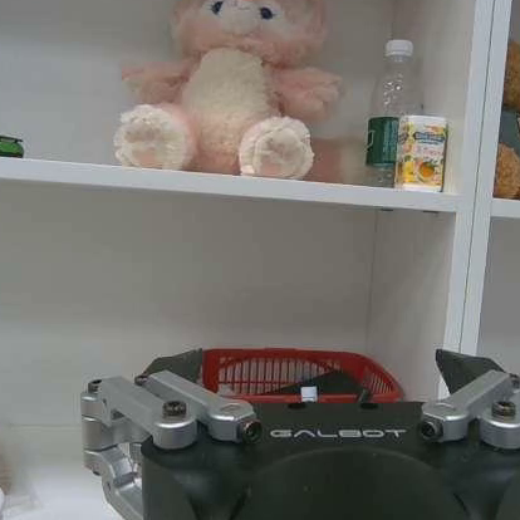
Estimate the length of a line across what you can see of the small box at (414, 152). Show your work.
Actual size ≈ 4.8 cm
Opposite edges: (397, 151), (443, 154)
Size in the image = √((443 − 397)² + (154 − 151)²) = 46 px
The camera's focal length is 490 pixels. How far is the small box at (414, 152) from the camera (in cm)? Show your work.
Distance = focal length × actual size ÷ size in the image = 490 × 4.8 ÷ 46 = 51.1 cm
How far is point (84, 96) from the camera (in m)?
0.64
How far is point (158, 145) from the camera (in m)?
0.47
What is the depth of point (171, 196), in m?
0.67
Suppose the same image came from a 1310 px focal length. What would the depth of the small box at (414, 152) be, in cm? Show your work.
Distance = focal length × actual size ÷ size in the image = 1310 × 4.8 ÷ 46 = 136.7 cm
